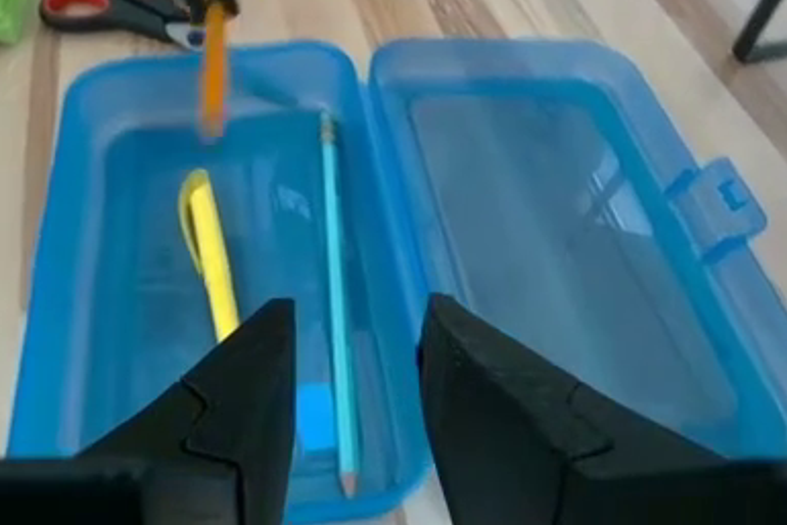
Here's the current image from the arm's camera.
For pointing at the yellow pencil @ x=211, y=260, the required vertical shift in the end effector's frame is down.
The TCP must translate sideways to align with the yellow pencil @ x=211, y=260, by 5 cm left.
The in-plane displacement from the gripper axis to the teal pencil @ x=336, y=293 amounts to 1 cm right and 7 cm down.
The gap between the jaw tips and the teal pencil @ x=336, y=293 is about 17 cm.
